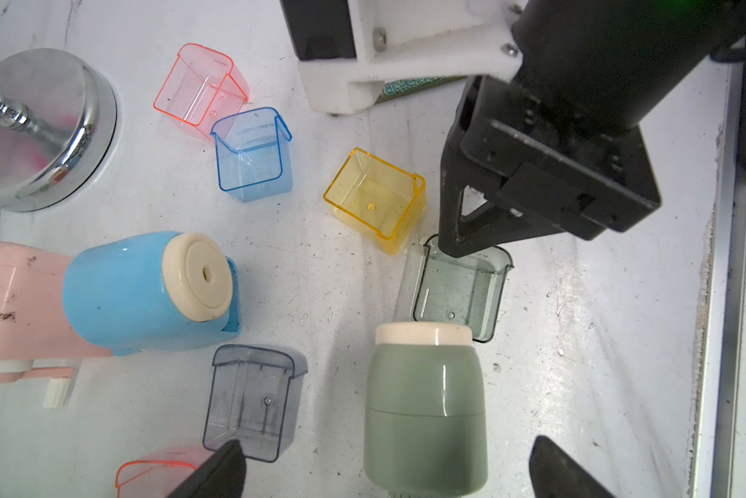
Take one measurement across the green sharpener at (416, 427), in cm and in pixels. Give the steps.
True size ≈ 5.1 cm
Edges: (364, 428), (485, 427)
Size in pixels = √((485 − 364)² + (428 − 427)²) = 121 px
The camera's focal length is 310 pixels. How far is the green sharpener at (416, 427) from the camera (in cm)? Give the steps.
Depth = focal length × true size / size in pixels = 310 × 5.1 / 121 = 13.1 cm
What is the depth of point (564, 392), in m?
0.20
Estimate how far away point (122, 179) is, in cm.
26.6
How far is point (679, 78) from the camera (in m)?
0.09
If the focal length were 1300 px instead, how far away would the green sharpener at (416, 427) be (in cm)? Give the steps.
Depth = focal length × true size / size in pixels = 1300 × 5.1 / 121 = 54.8 cm
